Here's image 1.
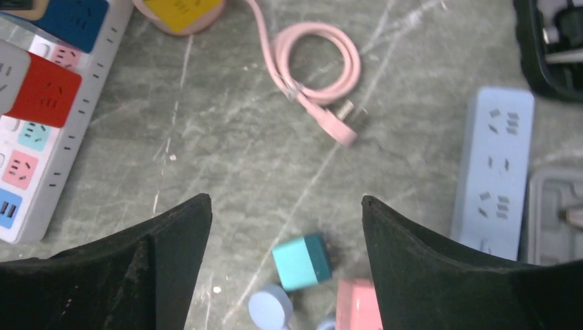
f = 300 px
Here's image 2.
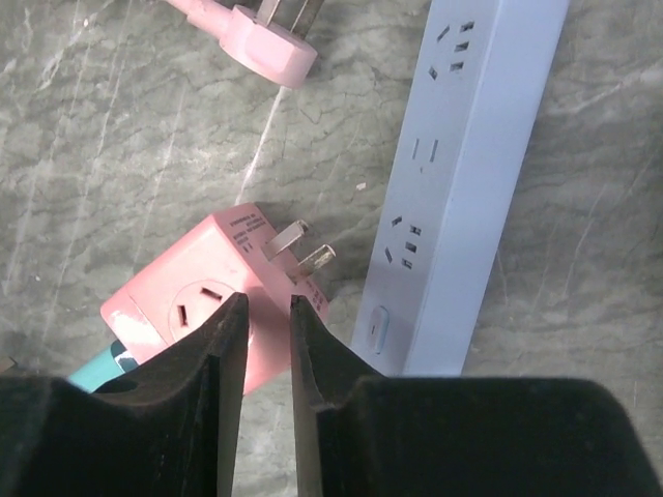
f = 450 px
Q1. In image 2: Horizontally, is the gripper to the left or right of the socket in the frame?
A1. left

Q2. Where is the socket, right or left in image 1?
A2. left

